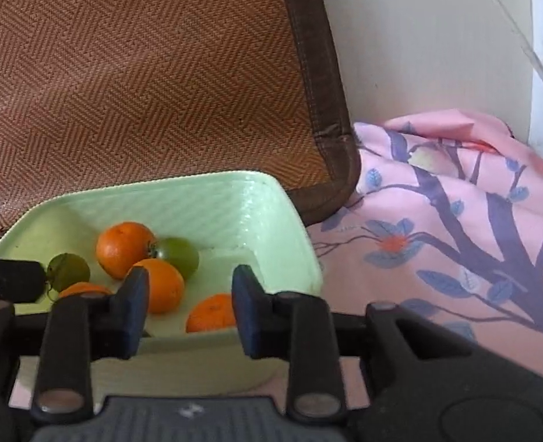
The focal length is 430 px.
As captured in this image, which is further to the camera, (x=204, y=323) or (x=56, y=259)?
(x=56, y=259)

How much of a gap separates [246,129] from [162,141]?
0.074 m

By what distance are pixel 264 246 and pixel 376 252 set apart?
0.239 ft

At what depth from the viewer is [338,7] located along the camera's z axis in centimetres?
34.8

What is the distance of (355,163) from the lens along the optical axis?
0.365 meters

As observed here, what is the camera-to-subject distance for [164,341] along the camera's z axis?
14.2 cm

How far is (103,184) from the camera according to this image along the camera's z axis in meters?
0.369

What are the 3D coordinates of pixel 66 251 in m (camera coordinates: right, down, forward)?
(-0.138, 0.023, 0.272)

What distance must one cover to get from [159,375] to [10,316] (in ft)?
0.298

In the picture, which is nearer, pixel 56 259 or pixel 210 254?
pixel 56 259

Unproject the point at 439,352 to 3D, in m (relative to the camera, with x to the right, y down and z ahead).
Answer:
(0.033, 0.026, 0.077)

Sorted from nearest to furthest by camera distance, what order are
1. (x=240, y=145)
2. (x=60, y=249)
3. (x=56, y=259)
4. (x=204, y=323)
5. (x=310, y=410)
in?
(x=310, y=410) < (x=204, y=323) < (x=56, y=259) < (x=60, y=249) < (x=240, y=145)

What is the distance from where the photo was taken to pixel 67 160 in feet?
1.178

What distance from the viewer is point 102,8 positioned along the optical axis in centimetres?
30.5

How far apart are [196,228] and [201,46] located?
0.489 ft

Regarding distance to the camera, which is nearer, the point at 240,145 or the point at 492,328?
the point at 492,328

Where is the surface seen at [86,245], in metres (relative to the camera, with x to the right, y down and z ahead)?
(-0.127, 0.019, 0.282)

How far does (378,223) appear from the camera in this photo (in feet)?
1.030

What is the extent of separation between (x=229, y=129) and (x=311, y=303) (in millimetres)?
290

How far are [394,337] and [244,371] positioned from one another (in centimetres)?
10.3

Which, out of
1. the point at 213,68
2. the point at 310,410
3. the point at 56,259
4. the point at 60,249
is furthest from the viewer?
the point at 213,68

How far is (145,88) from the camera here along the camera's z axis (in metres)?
0.335

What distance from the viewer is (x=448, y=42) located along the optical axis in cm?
37.8
